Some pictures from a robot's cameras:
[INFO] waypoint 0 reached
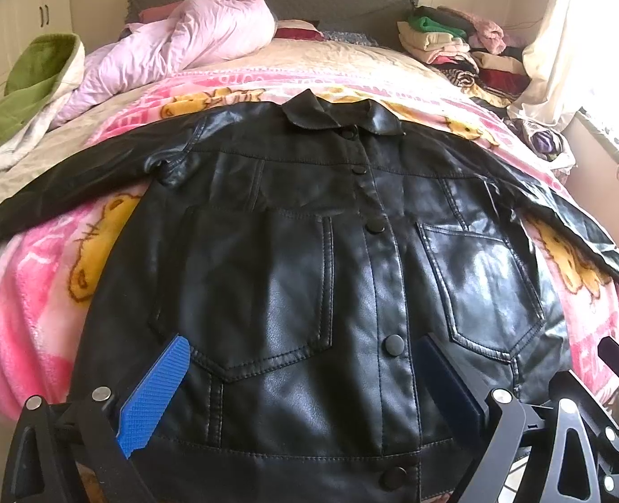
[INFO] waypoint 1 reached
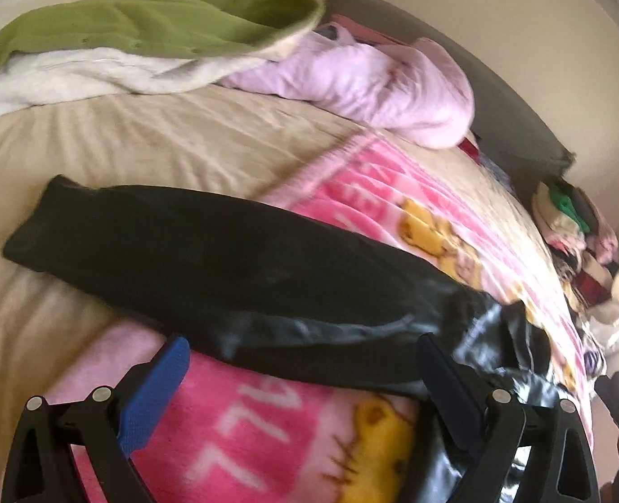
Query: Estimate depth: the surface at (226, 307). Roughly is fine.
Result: 17 cm
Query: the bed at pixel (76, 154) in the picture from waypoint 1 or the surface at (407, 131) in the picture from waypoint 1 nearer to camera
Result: The bed at pixel (76, 154) in the picture from waypoint 1
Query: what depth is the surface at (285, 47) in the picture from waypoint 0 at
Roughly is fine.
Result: 106 cm
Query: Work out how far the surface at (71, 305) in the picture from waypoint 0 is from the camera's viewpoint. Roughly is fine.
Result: 17 cm
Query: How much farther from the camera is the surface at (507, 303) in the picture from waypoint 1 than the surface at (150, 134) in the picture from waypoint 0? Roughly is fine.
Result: 10 cm
